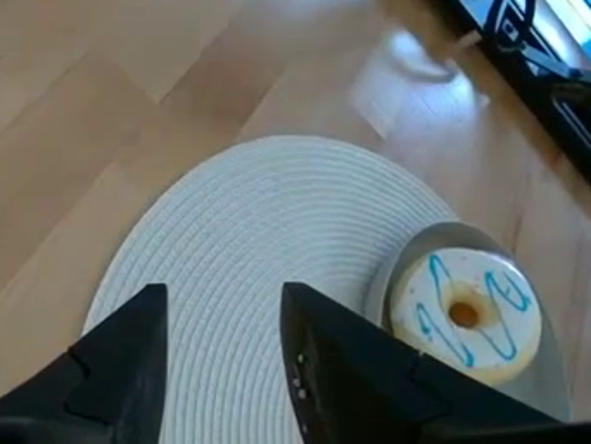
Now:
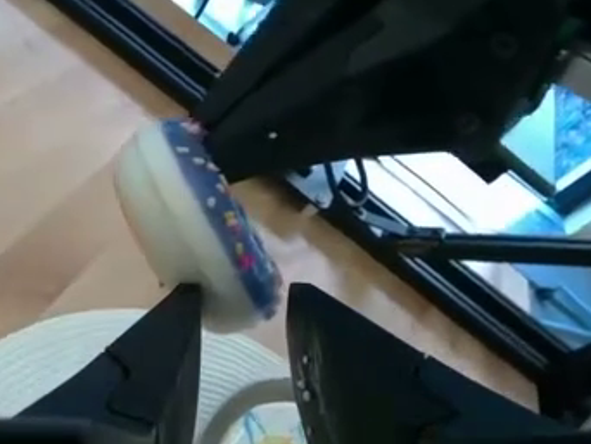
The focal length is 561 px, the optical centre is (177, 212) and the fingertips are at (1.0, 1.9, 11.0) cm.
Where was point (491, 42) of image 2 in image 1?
out of view
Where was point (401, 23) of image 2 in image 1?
out of view
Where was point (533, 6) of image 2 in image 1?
out of view
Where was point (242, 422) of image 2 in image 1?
[428, 263]
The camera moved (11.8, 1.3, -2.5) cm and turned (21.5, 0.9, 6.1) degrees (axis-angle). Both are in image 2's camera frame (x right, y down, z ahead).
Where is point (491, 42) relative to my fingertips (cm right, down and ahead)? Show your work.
In image 1: out of view, so can't triangulate
Estimated depth ≈ 12.9 cm
Right of the camera = (x − centre x) × depth / focal length = (491 − 177) × 12.9 / 561 = 7.2 cm
Down from the camera = (y − centre y) × depth / focal length = (42 − 212) × 12.9 / 561 = -3.9 cm
Offset = (right, down, depth) − fingertips = (7.2, -3.9, 12.9) − (1.0, 1.9, 11.0) = (6.2, -5.8, 1.9) cm
Between the fingers? no
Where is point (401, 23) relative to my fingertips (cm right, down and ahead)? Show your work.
In image 1: out of view, so can't triangulate
Estimated depth ≈ 12.8 cm
Right of the camera = (x − centre x) × depth / focal length = (401 − 177) × 12.8 / 561 = 5.1 cm
Down from the camera = (y − centre y) × depth / focal length = (23 − 212) × 12.8 / 561 = -4.3 cm
Offset = (right, down, depth) − fingertips = (5.1, -4.3, 12.8) − (1.0, 1.9, 11.0) = (4.1, -6.2, 1.8) cm
Between the fingers? no
